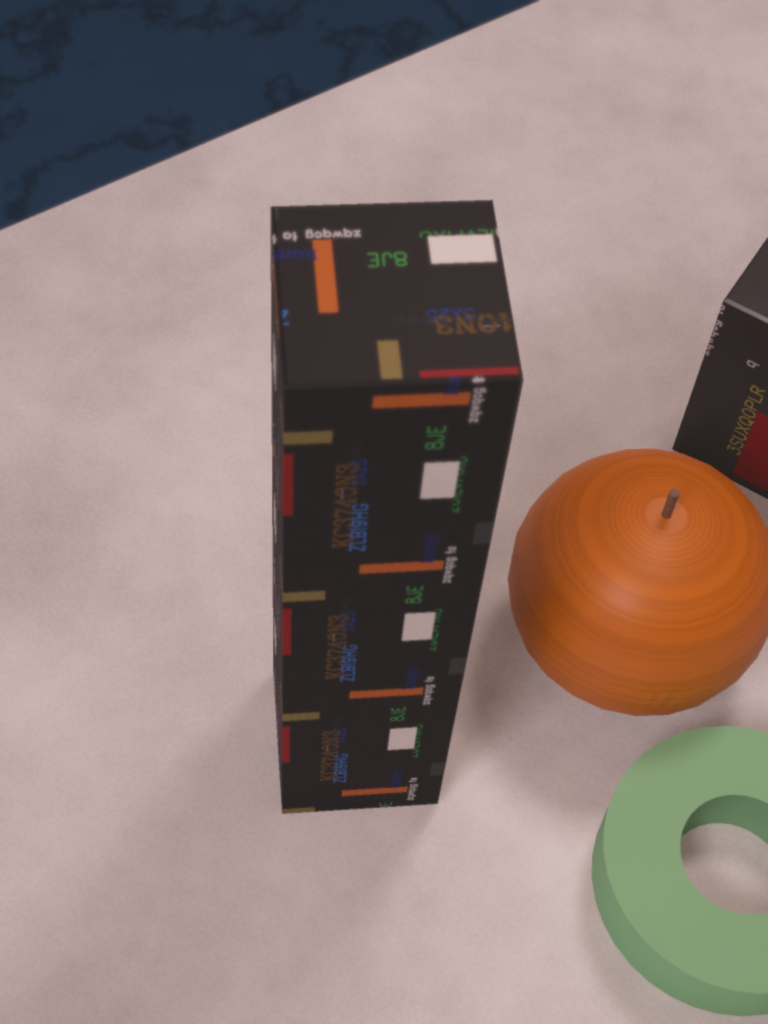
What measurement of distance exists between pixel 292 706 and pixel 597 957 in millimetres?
108

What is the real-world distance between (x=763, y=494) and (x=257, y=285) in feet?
0.571

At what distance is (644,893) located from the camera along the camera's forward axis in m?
0.412

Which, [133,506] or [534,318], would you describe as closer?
[133,506]

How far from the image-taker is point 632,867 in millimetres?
416

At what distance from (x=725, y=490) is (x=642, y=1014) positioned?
0.134 meters

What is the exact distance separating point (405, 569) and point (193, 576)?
152mm

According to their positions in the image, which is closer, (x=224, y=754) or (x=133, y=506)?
(x=224, y=754)

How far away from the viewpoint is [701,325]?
539 millimetres

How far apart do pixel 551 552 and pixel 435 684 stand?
59 mm

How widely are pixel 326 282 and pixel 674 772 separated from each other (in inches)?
7.61

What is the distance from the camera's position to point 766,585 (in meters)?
0.424

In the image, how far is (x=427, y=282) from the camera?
0.974ft

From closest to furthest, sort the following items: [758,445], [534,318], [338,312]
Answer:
1. [338,312]
2. [758,445]
3. [534,318]

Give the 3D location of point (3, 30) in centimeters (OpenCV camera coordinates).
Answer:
(-40.7, -51.5, 177.2)

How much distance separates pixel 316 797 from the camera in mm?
431

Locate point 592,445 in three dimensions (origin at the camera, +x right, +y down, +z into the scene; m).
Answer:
(0.064, -0.020, 0.510)

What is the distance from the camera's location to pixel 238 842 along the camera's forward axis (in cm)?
43.4

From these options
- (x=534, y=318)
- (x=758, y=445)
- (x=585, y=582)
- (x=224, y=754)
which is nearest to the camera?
(x=585, y=582)

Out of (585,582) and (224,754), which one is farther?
(224,754)

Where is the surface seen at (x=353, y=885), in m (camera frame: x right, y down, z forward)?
(-0.008, 0.097, 0.429)

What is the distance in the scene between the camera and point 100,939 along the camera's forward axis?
41.8 centimetres

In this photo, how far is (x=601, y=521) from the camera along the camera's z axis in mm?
419
